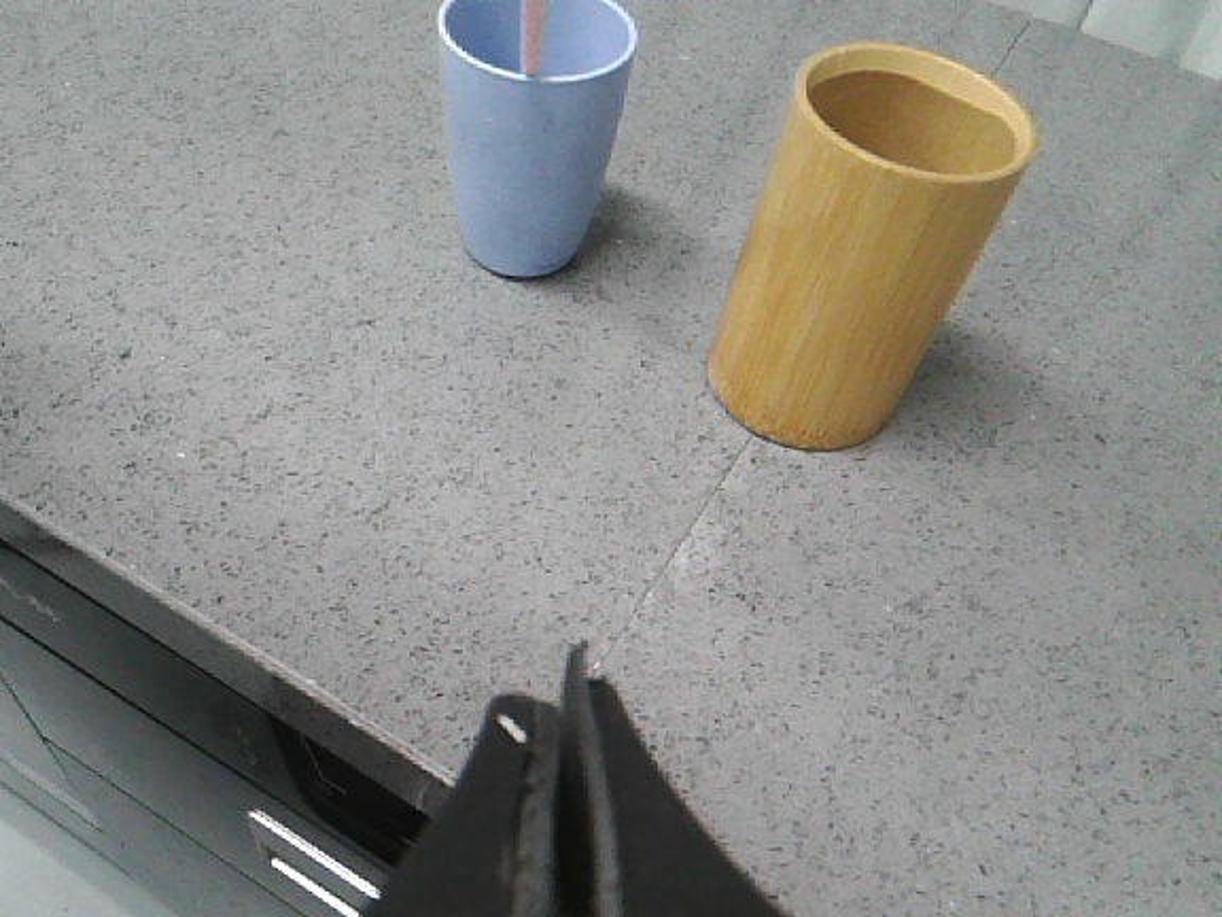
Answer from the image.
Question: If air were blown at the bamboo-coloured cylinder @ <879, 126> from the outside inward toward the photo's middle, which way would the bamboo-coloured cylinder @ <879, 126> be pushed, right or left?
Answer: left

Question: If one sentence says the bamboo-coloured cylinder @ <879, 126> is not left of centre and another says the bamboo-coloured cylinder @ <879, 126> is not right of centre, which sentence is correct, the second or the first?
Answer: the first

